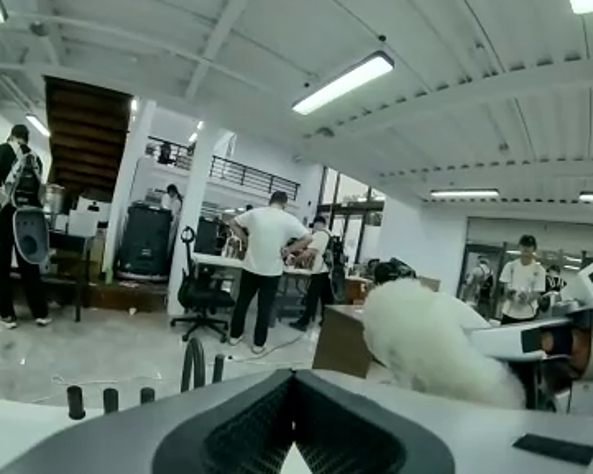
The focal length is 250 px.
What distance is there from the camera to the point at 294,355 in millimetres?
2362

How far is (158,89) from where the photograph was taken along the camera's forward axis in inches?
95.19

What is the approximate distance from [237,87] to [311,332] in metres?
3.182

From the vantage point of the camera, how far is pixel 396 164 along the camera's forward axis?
4.019m

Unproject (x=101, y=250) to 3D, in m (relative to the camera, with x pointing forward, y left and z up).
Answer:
(2.450, 2.291, -0.133)

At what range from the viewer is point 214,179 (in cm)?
562.0

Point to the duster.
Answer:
(431,343)

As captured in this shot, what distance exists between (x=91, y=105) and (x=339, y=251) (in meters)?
3.881

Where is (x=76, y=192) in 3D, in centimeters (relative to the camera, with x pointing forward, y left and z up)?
(303.0, 336.7, 72.5)

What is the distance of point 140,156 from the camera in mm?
3725

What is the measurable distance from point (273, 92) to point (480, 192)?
3.386 meters

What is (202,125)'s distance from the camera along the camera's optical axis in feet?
9.419

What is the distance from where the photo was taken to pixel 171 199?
3719 mm

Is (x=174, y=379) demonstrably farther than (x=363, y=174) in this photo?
No

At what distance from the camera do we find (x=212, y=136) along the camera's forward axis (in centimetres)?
295.9

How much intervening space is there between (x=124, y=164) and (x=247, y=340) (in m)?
2.589

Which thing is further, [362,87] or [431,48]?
[362,87]

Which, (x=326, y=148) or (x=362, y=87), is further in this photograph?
(x=326, y=148)
